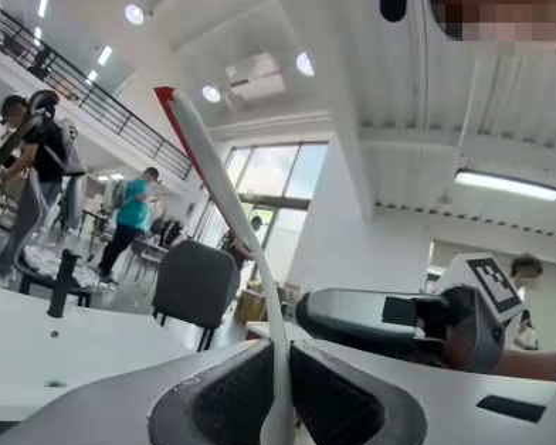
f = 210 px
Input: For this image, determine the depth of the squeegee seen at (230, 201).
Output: Roughly 12 cm
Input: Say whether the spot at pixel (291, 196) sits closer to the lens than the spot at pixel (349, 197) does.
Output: No
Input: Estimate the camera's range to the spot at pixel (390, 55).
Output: Roughly 134 cm
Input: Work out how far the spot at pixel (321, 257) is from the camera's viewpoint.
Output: Roughly 386 cm
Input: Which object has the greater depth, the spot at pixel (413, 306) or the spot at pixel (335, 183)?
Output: The spot at pixel (335, 183)
